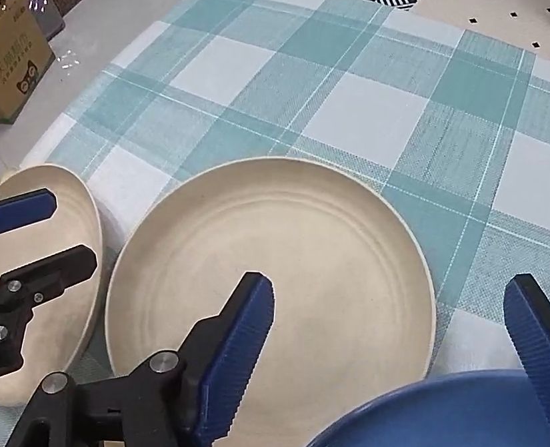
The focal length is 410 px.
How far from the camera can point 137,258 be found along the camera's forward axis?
26.6 cm

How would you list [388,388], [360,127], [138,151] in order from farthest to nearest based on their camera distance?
[138,151] > [360,127] > [388,388]

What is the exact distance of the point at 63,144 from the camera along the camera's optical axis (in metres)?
0.360

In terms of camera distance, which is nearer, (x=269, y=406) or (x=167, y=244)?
(x=269, y=406)

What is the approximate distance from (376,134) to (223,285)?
15.4 cm

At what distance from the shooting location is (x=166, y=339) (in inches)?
9.95

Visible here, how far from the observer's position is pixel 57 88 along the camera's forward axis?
118.0 centimetres

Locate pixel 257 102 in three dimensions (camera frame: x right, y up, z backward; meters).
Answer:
(-0.017, 0.098, -0.329)

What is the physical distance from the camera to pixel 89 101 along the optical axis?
0.382 metres

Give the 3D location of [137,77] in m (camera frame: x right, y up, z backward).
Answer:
(-0.147, 0.139, -0.381)

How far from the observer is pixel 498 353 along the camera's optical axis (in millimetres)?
204

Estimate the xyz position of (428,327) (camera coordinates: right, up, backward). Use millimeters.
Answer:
(77, -56, -198)

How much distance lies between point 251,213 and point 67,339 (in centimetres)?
16.8

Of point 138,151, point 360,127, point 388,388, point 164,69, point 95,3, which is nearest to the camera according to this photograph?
point 388,388

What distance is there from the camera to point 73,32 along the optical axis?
1346mm

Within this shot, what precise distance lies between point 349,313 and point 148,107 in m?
0.255

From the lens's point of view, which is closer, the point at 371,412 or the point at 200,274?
the point at 371,412

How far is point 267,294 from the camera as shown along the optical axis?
0.377 feet

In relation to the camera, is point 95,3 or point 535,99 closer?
point 535,99

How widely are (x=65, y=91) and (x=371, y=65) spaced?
1.182 m

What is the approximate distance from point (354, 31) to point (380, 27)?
1.02 inches

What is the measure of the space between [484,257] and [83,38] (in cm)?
154.3

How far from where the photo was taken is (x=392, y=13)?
0.353 metres
